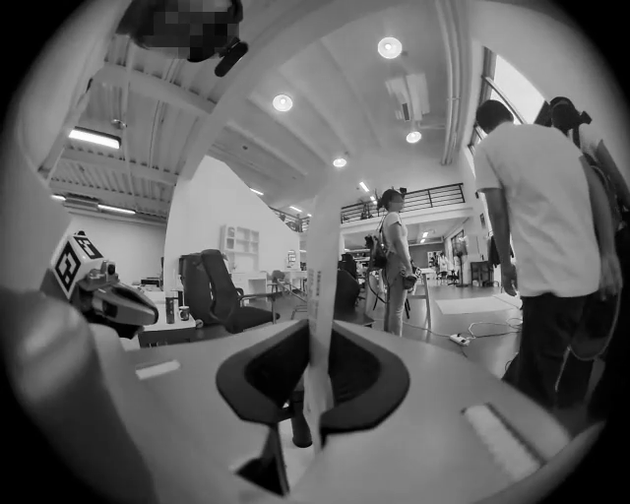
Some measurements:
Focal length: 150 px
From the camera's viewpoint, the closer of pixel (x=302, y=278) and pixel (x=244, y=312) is pixel (x=244, y=312).
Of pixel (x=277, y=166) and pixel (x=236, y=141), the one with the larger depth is pixel (x=277, y=166).
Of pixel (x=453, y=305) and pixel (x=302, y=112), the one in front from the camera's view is pixel (x=453, y=305).
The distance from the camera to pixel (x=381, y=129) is 434 centimetres.
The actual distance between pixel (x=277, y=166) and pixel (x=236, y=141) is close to 220 centimetres.
